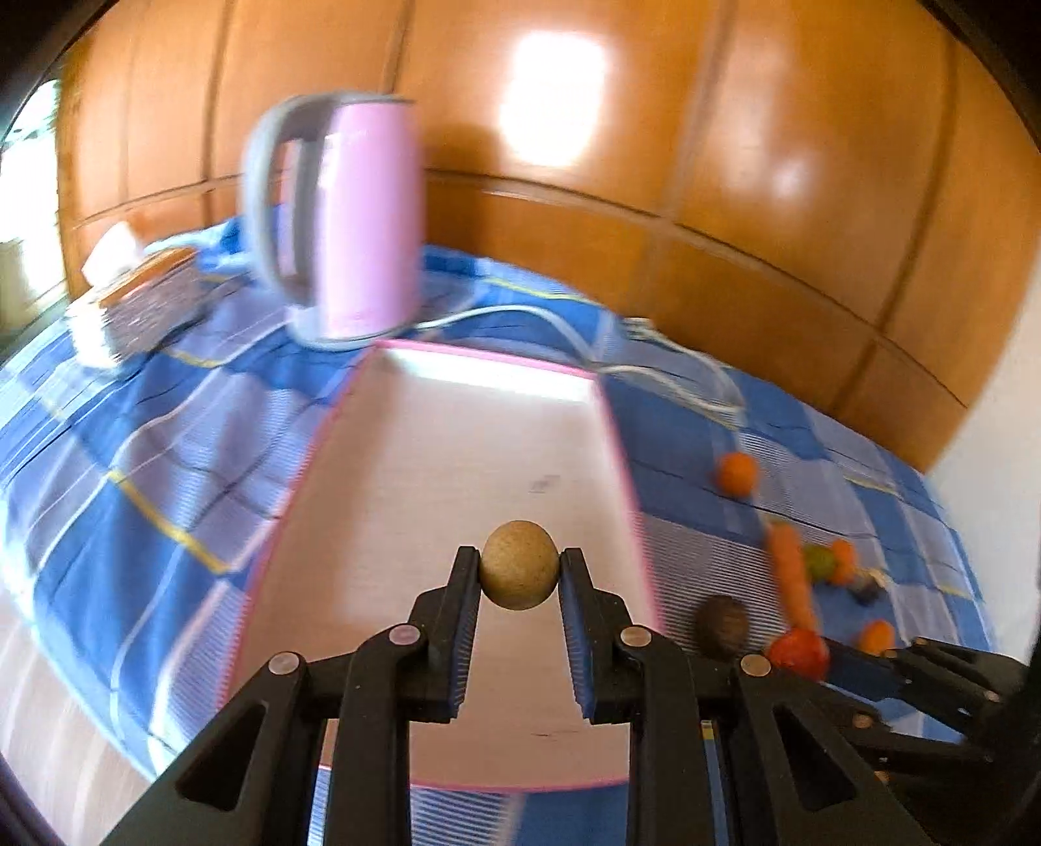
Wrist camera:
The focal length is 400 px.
[request] i need the depth for the blue plaid sheet seen at (x=175, y=494)
Tell me briefly.
[reply] Roughly 7.5 in from the viewpoint.
[request] The yellow round fruit seen at (x=518, y=556): how wide? Tell me briefly.
[reply] About 0.9 in.
[request] Could you estimate how far the carrot seen at (x=782, y=539) is from the camera? Tell me briefly.
[reply] I'd estimate 9.9 in.
[request] What's the range from the camera to the yellow round fruit seen at (x=518, y=556)? Tell me briefly.
[reply] 4.2 in.
